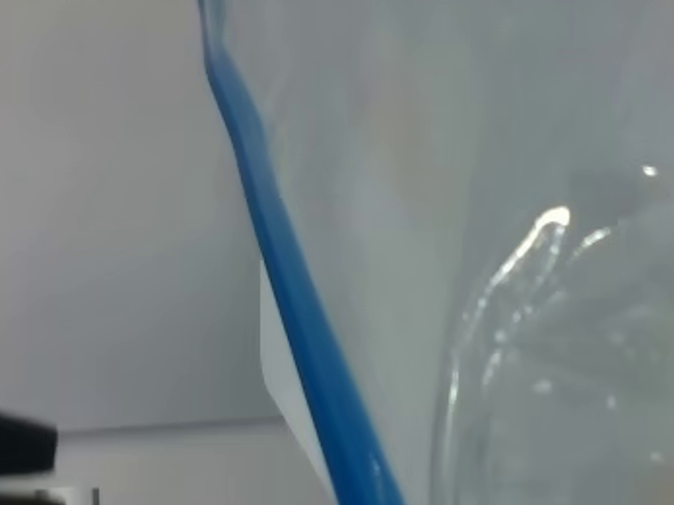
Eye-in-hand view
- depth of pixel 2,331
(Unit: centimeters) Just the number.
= 92.5
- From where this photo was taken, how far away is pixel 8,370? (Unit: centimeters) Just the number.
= 94.3
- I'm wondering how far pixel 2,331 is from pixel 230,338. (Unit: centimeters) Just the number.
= 17.4
